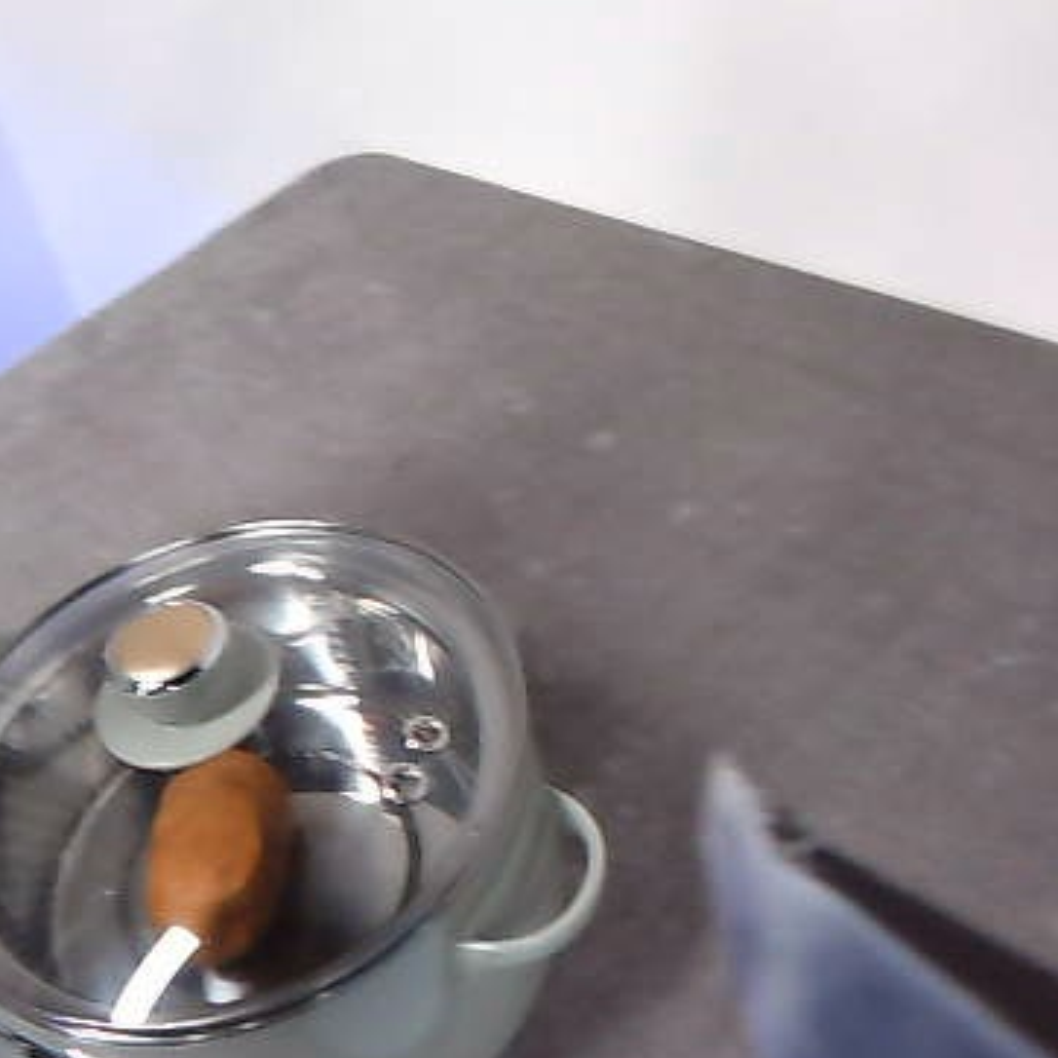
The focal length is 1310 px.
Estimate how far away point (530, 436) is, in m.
0.798
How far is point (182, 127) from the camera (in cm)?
128.9
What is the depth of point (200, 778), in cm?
52.9
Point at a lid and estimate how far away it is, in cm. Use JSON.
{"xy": [311, 644], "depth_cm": 58.0}
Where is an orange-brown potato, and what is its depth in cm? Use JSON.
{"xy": [220, 843], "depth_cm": 50.8}
